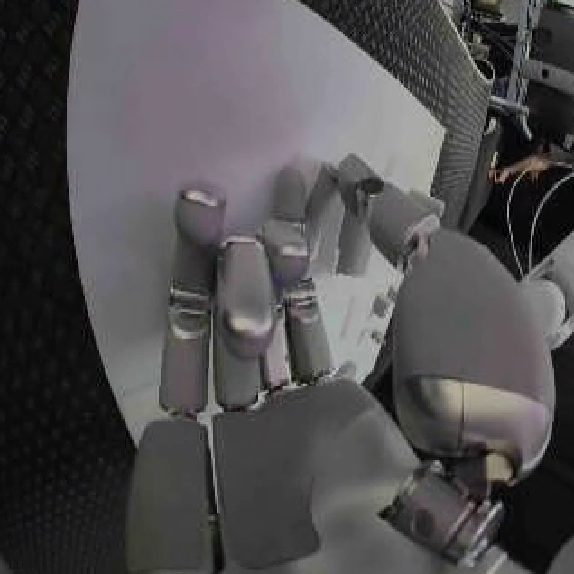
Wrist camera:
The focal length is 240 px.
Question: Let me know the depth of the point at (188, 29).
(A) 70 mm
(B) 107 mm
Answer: (A) 70 mm

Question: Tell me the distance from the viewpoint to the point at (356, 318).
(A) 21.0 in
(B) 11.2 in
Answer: (B) 11.2 in

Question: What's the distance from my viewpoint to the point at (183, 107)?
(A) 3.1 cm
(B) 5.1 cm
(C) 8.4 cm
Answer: (C) 8.4 cm

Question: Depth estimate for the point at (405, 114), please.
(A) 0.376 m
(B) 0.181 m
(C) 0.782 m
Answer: (B) 0.181 m

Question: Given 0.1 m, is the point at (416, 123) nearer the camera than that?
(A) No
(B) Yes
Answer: (A) No

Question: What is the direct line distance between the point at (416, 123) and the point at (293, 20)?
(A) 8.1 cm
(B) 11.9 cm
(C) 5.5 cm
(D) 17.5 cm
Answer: (D) 17.5 cm

